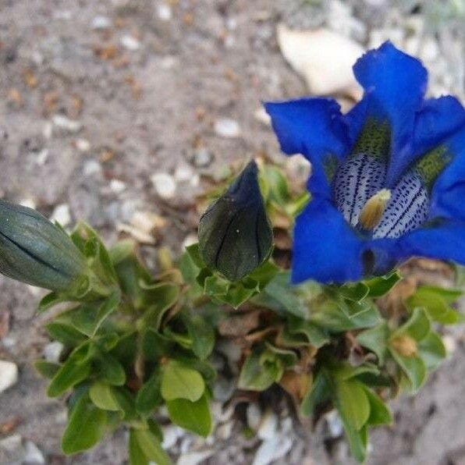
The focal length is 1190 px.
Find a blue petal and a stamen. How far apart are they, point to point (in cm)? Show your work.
Blue petal: at (389, 98), depth: about 27.8 cm
Stamen: at (374, 209), depth: about 27.3 cm
Offset in the image plane: about 2.6 cm
Depth offset = 27.8 - 27.3 = 0.5 cm
Total distance = sqrt(offset in the image plane^2 + depth offset^2) = sqrt(2.6^2 + 0.5^2) = 2.6 cm
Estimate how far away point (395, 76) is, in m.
0.277
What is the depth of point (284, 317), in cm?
33.5
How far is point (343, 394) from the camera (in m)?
0.331
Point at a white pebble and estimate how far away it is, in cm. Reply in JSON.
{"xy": [66, 124], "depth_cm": 37.8}
